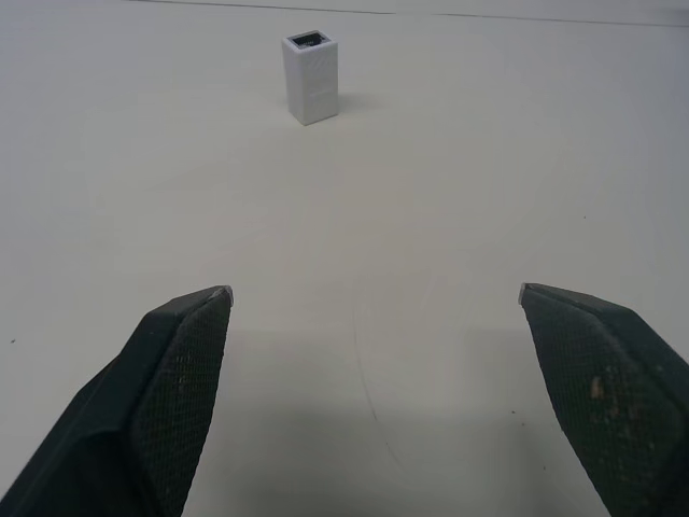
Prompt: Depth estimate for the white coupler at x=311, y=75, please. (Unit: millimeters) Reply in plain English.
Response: The camera sees the white coupler at x=311, y=75 at a depth of 188 mm.

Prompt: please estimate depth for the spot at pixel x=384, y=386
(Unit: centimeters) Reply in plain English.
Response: In camera coordinates, the spot at pixel x=384, y=386 has a depth of 12.0 cm.

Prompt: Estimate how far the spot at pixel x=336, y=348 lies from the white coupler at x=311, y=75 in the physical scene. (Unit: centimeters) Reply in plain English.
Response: Between the white coupler at x=311, y=75 and the spot at pixel x=336, y=348, the distance is 12.5 cm.

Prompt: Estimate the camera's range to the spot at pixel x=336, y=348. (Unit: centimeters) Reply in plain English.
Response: The z-distance from the camera to the spot at pixel x=336, y=348 is 12.7 cm.

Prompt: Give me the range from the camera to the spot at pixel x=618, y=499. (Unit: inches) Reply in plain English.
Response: The distance between the lens and the spot at pixel x=618, y=499 is 2.6 in.

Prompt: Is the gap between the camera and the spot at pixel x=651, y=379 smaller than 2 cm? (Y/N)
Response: N

